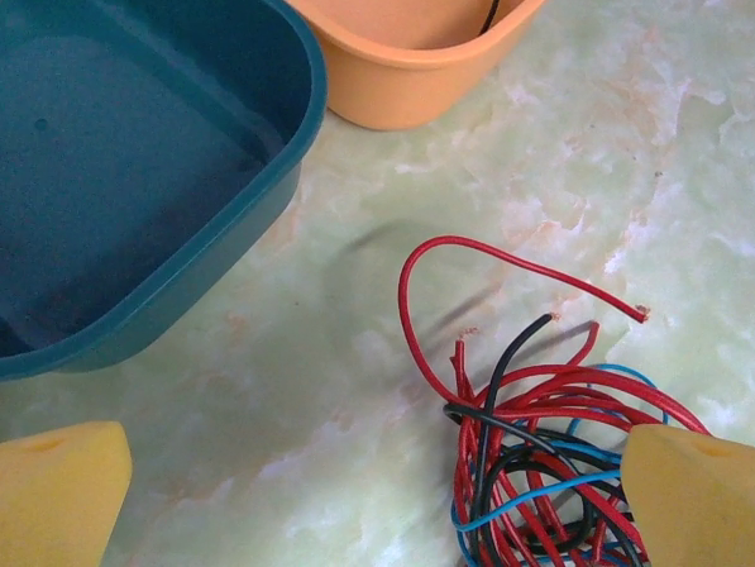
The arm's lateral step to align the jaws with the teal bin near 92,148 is 12.7cm left.
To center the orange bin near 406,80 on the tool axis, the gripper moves 1.1cm right and 4.0cm up.
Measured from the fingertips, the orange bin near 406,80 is 14.3cm away.
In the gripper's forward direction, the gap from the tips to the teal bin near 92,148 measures 14.5cm.
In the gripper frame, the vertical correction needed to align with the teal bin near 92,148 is 1.0cm up.
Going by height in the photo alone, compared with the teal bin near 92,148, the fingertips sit lower.
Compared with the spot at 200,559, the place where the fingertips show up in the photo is higher.
